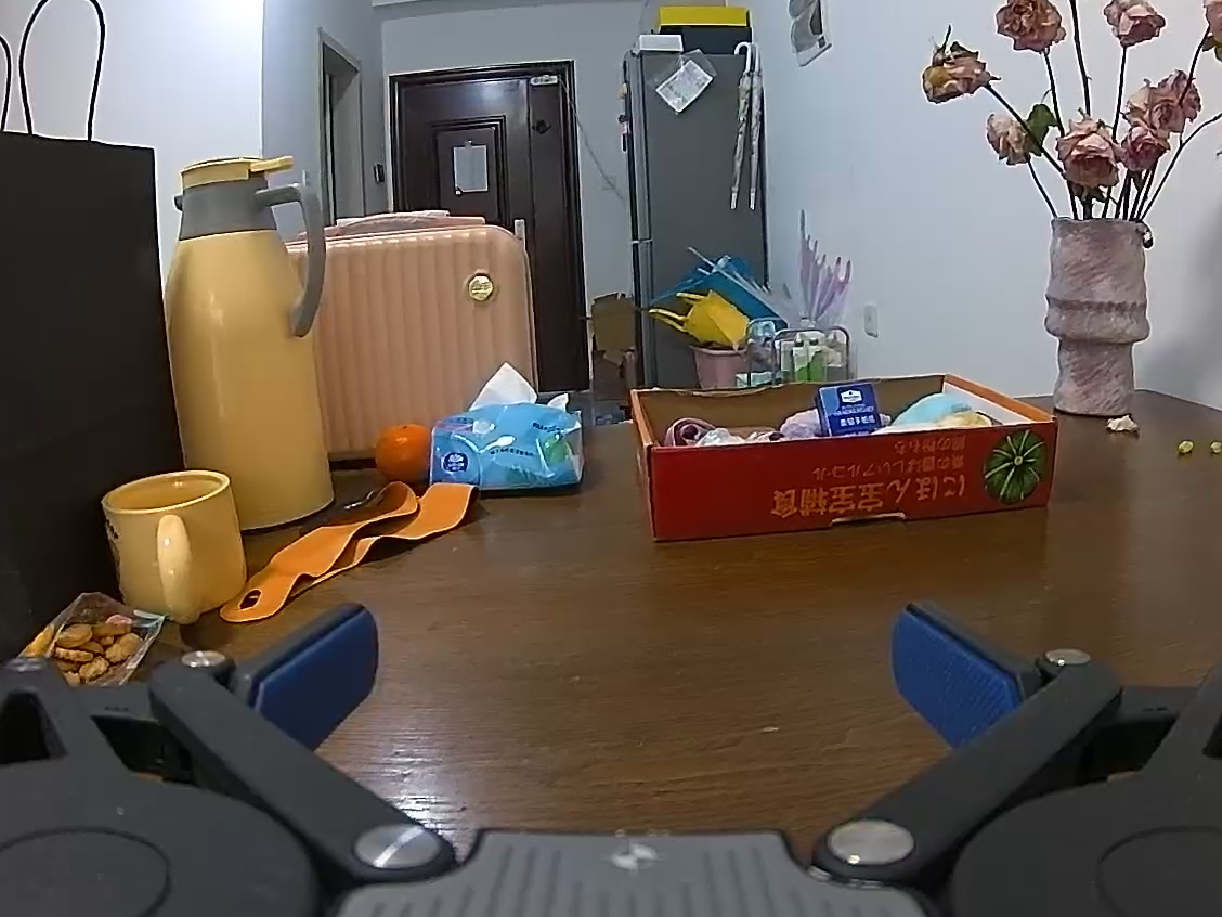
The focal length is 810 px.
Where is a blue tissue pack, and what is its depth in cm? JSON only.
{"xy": [509, 448], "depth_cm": 70.3}
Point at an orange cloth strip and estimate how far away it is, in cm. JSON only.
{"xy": [350, 545], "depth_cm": 56.9}
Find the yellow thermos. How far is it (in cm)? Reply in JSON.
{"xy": [242, 350], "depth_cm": 60.4}
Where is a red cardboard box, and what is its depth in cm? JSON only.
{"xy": [848, 486], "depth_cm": 58.1}
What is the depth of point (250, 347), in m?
0.608
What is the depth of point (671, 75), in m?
3.257
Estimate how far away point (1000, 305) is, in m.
1.528
